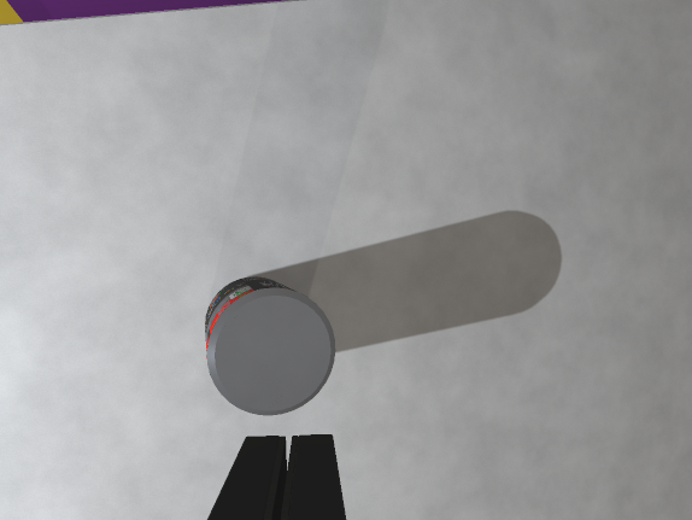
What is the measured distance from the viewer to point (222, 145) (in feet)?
1.188

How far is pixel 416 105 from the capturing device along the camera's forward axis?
0.408m

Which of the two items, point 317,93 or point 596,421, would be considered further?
point 596,421

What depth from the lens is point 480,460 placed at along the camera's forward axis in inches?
17.22

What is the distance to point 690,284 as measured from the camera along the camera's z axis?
504 millimetres

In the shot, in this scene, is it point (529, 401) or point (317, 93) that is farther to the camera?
point (529, 401)

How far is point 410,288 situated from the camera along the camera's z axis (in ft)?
1.350

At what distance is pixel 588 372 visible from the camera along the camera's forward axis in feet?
1.543

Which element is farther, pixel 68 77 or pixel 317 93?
pixel 317 93

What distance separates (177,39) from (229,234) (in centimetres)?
14.7

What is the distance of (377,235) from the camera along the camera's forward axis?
401 millimetres

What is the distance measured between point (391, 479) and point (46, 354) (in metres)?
0.292

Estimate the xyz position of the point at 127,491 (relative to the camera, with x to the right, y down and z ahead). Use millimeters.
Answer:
(-164, 173, 348)

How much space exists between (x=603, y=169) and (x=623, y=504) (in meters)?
0.339

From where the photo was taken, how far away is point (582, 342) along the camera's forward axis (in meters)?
0.467

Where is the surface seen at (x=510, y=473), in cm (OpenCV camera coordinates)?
(15.4, 20.0, 44.7)

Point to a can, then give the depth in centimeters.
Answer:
(268, 346), 26.6 centimeters
